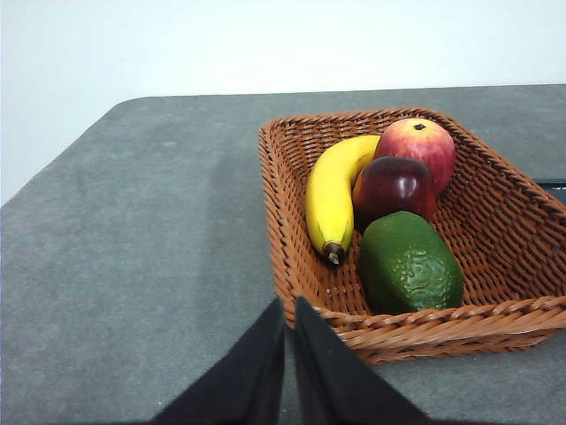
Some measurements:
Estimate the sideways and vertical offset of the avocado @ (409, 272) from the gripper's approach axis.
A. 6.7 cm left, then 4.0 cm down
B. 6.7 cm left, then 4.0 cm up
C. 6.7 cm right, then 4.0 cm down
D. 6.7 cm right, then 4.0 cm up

C

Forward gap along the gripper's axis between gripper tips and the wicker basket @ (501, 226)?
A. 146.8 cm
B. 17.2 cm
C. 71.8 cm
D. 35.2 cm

B

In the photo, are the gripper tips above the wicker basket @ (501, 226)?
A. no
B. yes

A

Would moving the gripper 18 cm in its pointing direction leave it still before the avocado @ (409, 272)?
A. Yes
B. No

B

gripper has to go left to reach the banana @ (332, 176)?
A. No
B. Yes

A

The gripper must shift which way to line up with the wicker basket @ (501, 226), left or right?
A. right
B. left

A

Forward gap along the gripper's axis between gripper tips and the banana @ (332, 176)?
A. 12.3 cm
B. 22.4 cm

B

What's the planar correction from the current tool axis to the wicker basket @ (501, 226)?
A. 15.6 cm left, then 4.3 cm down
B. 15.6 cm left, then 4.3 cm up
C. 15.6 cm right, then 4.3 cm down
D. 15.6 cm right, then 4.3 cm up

C

